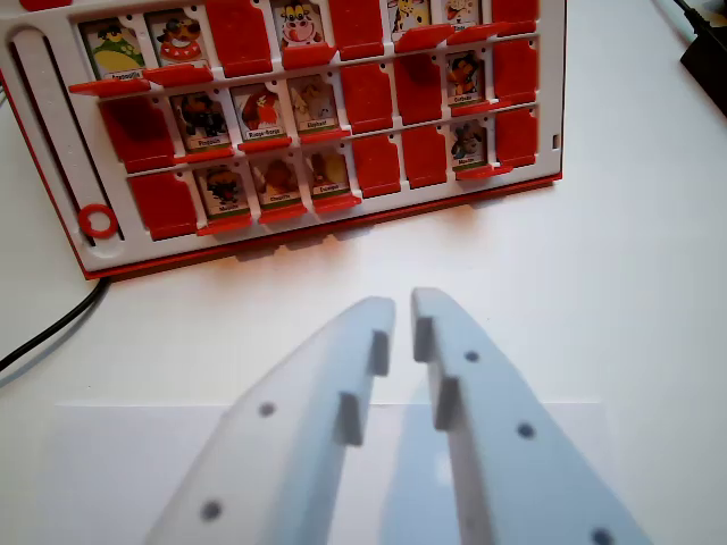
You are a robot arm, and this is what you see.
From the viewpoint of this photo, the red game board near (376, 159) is 242 millimetres away.
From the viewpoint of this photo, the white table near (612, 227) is 263 millimetres away.
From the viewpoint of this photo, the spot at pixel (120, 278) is 239 millimetres away.
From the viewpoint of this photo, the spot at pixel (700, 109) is 312 millimetres away.
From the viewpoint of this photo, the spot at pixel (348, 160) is 240 millimetres away.
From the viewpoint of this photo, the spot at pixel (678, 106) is 313 millimetres away.
